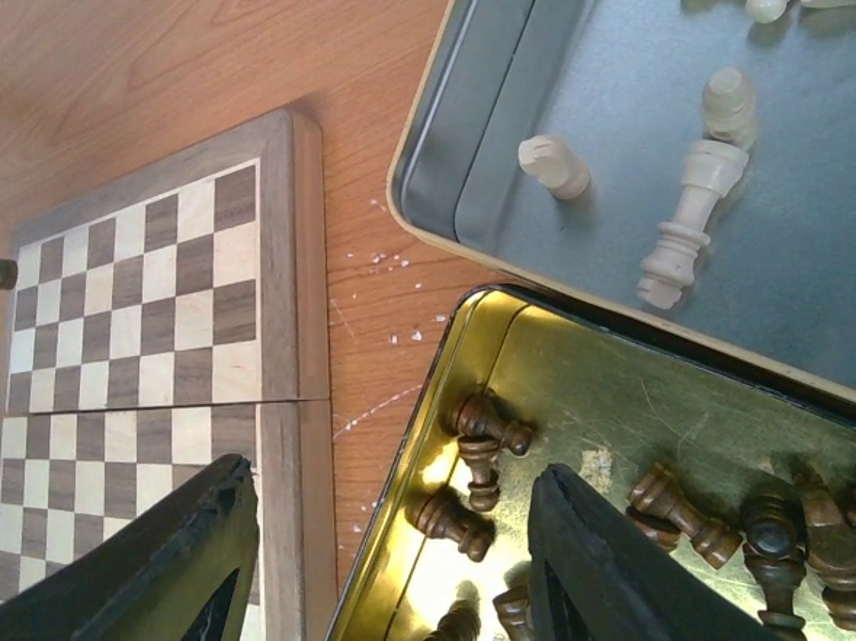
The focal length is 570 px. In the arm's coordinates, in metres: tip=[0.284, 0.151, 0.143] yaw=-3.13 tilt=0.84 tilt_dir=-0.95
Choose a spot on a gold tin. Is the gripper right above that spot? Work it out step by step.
Gold tin: at (628, 397)
Where the gripper would land: (600, 432)
Error right in the picture ≈ 0.010 m
Error up in the picture ≈ 0.013 m
Picture right, in the arm's axes = (cos(yaw), sin(yaw)) = (cos(-3.13), sin(-3.13)) = (-1.000, -0.012)
Picture up, in the arm's axes = (-sin(yaw), cos(yaw)) = (0.012, -1.000)
Move = error right · picture right + error up · picture up = 0.010 · (-1.000, -0.012) + 0.013 · (0.012, -1.000) = (-0.010, -0.013) m
New position = tip + move = (0.284, 0.151) + (-0.010, -0.013) = (0.274, 0.138) m
Length of the move = √((-0.010)² + (-0.013)²) = 0.016 m
Lined up (within 0.02 m)? 0.016 < 0.02, so yes
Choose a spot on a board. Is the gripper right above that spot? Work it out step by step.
Board: at (166, 342)
Where the gripper would land: (600, 432)
Error right in the picture ≈ -0.219 m
Error up in the picture ≈ 0.042 m
Picture right, in the arm's axes = (cos(yaw), sin(yaw)) = (cos(-3.13), sin(-3.13)) = (-1.000, -0.012)
Picture up, in the arm's axes = (-sin(yaw), cos(yaw)) = (0.012, -1.000)
Move = error right · picture right + error up · picture up = -0.219 · (-1.000, -0.012) + 0.042 · (0.012, -1.000) = (0.220, -0.039) m
New position = tip + move = (0.284, 0.151) + (0.220, -0.039) = (0.504, 0.112) m
Length of the move = √(0.220² + (-0.039)²) = 0.223 m
Lined up (within 0.02 m)? 0.223 ≥ 0.02, so no
